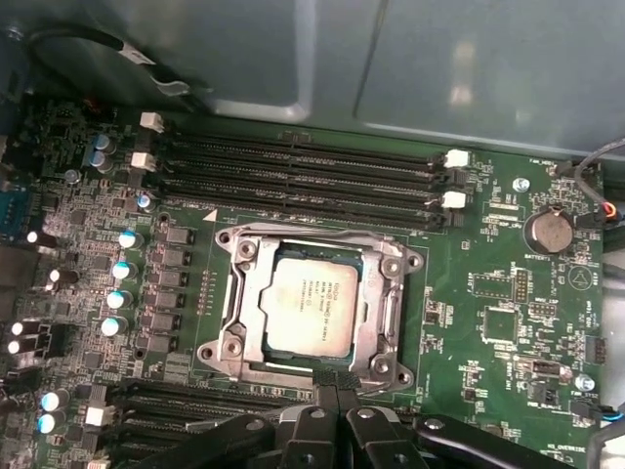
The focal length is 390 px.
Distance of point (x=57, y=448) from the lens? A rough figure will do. 178 mm.
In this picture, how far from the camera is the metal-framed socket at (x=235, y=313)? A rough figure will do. 184 mm.
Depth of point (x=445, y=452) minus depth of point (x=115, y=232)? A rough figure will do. -92 mm.
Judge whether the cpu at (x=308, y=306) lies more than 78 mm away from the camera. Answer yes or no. Yes.
